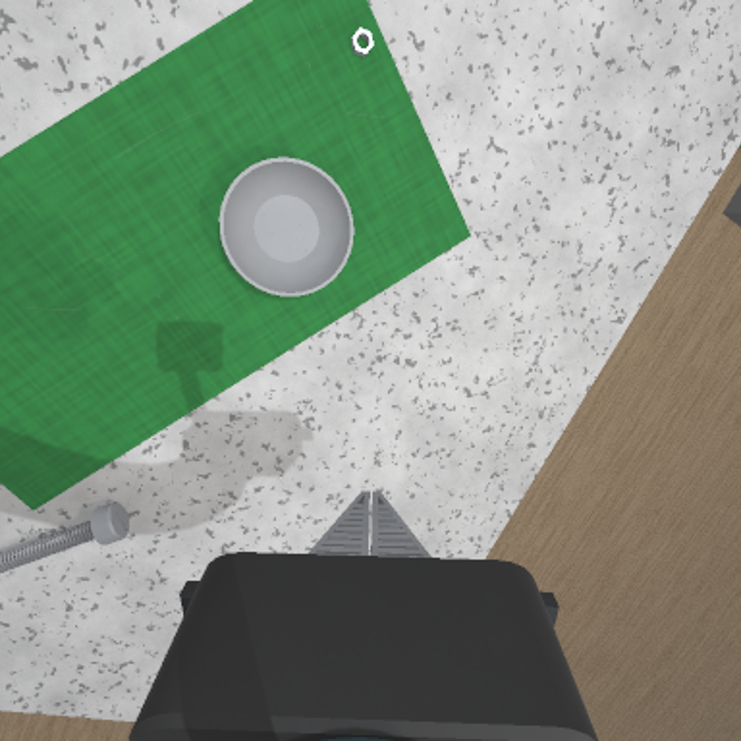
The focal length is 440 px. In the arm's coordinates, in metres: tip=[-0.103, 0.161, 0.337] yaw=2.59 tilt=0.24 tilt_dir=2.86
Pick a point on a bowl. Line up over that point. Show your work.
Bowl: at (286, 226)
Spot straight below the gripper: (308, 329)
Gap right in the picture ≈ -0.019 m
Gap up in the picture ≈ 0.098 m
Picture right, in the arm's axes = (cos(yaw), sin(yaw)) = (cos(2.59), sin(2.59)) = (-0.852, 0.524)
Picture up, in the arm's axes = (-sin(yaw), cos(yaw)) = (-0.524, -0.852)
Move = gap right × picture right + gap up × picture up = -0.019 × (-0.852, 0.524) + 0.098 × (-0.524, -0.852) = (-0.035, -0.093) m
New position = tip + move = (-0.103, 0.161) + (-0.035, -0.093) = (-0.138, 0.068) m
Distance to move = √((-0.035)² + (-0.093)²) = 0.099 m
Lined up before the move (within 0.02 m)? 0.099 ≥ 0.02, so no
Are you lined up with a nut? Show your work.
Nut: at (367, 37)
Spot straight below the gripper: (308, 329)
Gap right in the picture ≈ 0.053 m
Gap up in the picture ≈ 0.248 m
Picture right, in the arm's axes = (cos(yaw), sin(yaw)) = (cos(2.59), sin(2.59)) = (-0.852, 0.524)
Picture up, in the arm's axes = (-sin(yaw), cos(yaw)) = (-0.524, -0.852)
Move = gap right × picture right + gap up × picture up = 0.053 × (-0.852, 0.524) + 0.248 × (-0.524, -0.852) = (-0.175, -0.184) m
New position = tip + move = (-0.103, 0.161) + (-0.175, -0.184) = (-0.278, -0.023) m
Distance to move = √((-0.175)² + (-0.184)²) = 0.254 m
Lined up (within 0.02 m)? 0.254 ≥ 0.02, so no
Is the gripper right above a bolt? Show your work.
Bolt: at (101, 529)
Spot straight below the gripper: (308, 329)
Gap right in the picture ≈ -0.207 m
Gap up in the picture ≈ -0.183 m
Picture right, in the arm's axes = (cos(yaw), sin(yaw)) = (cos(2.59), sin(2.59)) = (-0.852, 0.524)
Picture up, in the arm's axes = (-sin(yaw), cos(yaw)) = (-0.524, -0.852)
Move = gap right × picture right + gap up × picture up = -0.207 × (-0.852, 0.524) + (-0.183) × (-0.524, -0.852) = (0.272, 0.047) m
New position = tip + move = (-0.103, 0.161) + (0.272, 0.047) = (0.169, 0.208) m
Distance to move = √(0.272² + 0.047²) = 0.276 m
Lined up (within 0.02 m)? 0.276 ≥ 0.02, so no
